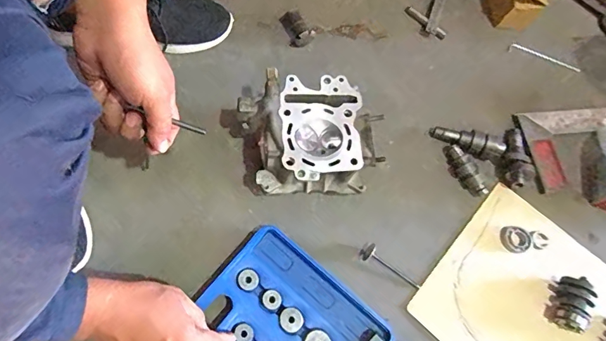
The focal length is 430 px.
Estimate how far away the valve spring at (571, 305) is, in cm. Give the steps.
Endpoints: (572, 277), (572, 332)
True size: about 6.6 cm
Size in the image = 332 - 277 = 55 px
Distance from the camera = focal length * true size / size in the image = 430 * 6.6 / 55 = 51.6 cm
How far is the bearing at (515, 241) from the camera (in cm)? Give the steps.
Endpoints: (499, 238), (532, 238)
True size: about 4.2 cm
Size in the image = 532 - 499 = 33 px
Distance from the camera = focal length * true size / size in the image = 430 * 4.2 / 33 = 54.7 cm
